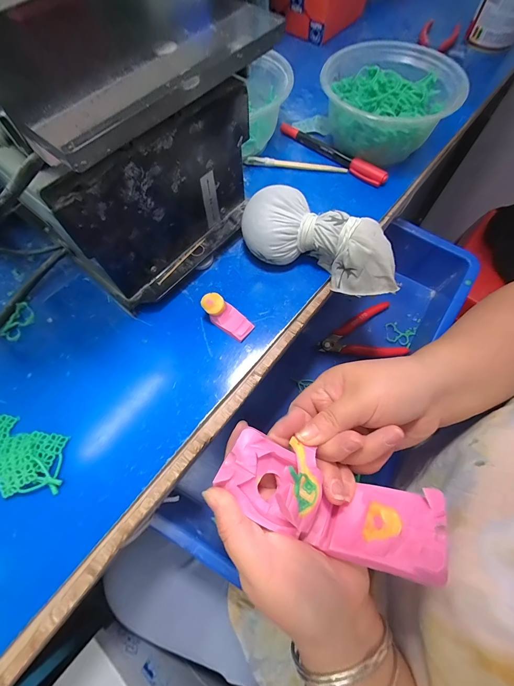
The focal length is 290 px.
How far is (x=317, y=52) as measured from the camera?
1.411 ft

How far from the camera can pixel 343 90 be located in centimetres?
30.0

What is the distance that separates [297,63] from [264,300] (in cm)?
45.7

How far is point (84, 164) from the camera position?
0.119 m

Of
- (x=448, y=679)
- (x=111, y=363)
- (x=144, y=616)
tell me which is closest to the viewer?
(x=448, y=679)

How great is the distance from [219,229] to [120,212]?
10.5 centimetres

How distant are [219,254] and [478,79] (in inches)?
18.83

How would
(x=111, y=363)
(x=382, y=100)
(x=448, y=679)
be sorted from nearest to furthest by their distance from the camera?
(x=448, y=679) → (x=111, y=363) → (x=382, y=100)

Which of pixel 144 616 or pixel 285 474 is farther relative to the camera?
pixel 144 616

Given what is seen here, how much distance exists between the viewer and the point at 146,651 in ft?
1.086

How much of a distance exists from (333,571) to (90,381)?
0.216 metres

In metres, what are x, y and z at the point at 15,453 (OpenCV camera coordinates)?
(-0.168, 0.077, 0.205)

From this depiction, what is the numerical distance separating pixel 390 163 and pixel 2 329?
16.26 inches

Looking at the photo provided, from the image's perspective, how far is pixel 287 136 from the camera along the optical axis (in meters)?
0.345

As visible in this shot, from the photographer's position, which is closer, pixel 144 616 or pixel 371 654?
pixel 371 654

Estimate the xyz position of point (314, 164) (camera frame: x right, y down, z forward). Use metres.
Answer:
(0.062, -0.192, 0.317)

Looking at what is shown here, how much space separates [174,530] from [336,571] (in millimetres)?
142

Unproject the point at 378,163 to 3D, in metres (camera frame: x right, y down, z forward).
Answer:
(0.133, -0.197, 0.322)

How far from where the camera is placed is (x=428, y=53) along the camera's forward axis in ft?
1.002

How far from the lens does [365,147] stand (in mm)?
305

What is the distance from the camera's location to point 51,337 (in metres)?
0.251

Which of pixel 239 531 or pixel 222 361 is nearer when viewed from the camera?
pixel 239 531

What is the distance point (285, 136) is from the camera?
34.5 cm
